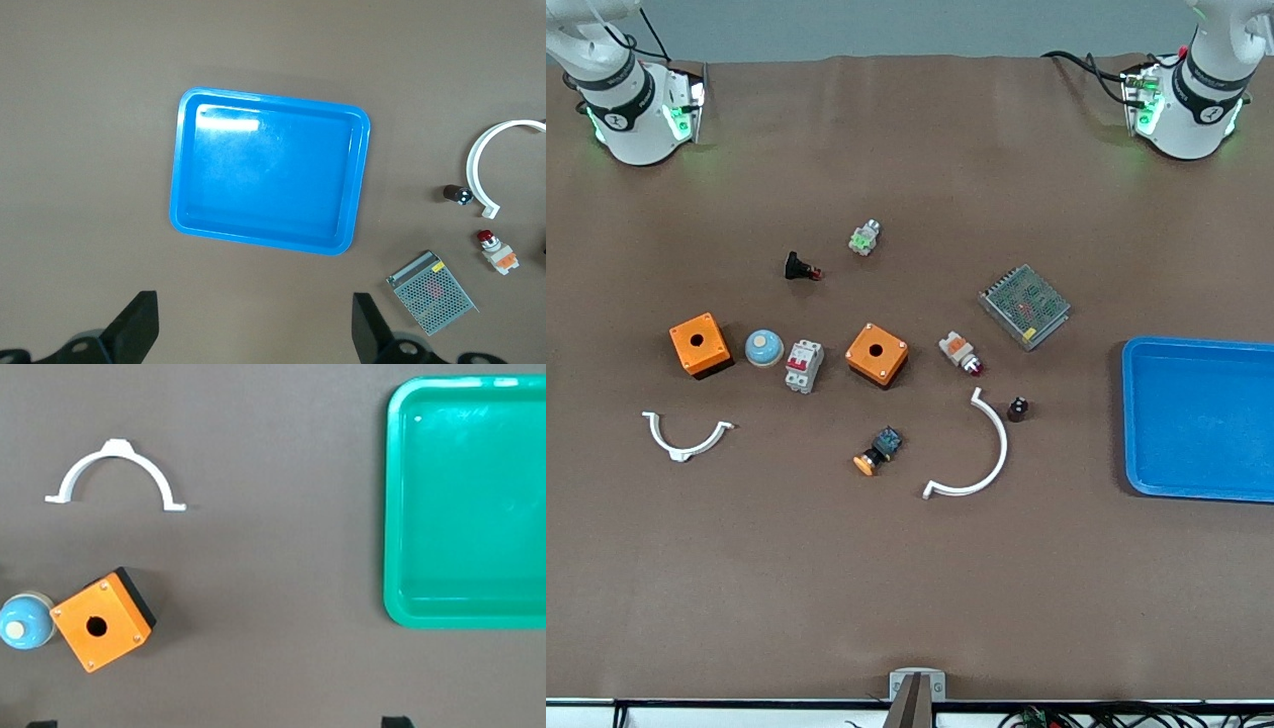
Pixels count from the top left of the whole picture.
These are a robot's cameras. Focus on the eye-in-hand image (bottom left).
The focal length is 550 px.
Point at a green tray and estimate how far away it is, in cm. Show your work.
Pixel: (543, 501)
Opposite edges: (543, 375), (543, 627)
Apparent size = 627 − 375 = 252 px
True size ≈ 26.2 cm
Distance = focal length × true size / apparent size = 550 × 26.2 / 252 = 57.2 cm
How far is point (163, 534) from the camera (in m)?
0.61
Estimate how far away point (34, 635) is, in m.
0.59
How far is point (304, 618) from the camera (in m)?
0.62
